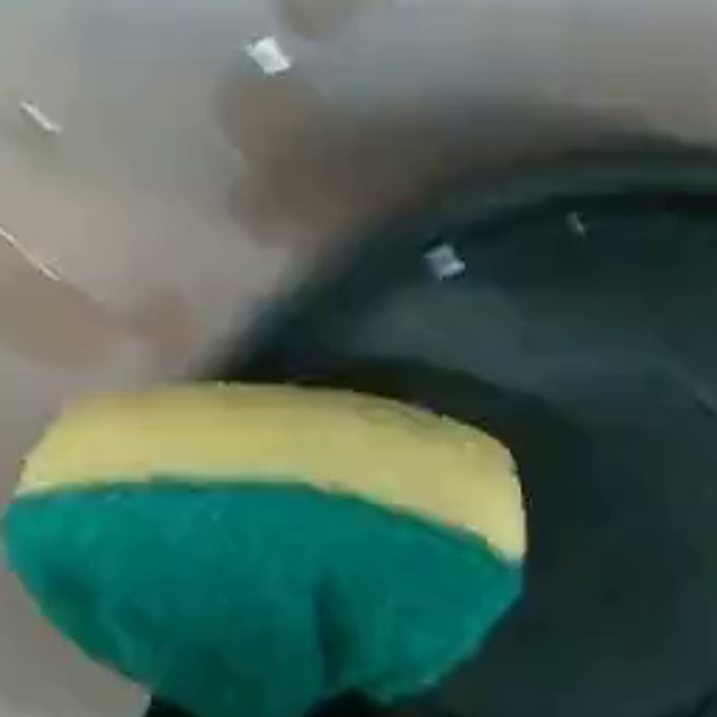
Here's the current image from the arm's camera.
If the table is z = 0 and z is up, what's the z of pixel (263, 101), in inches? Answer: 0.0
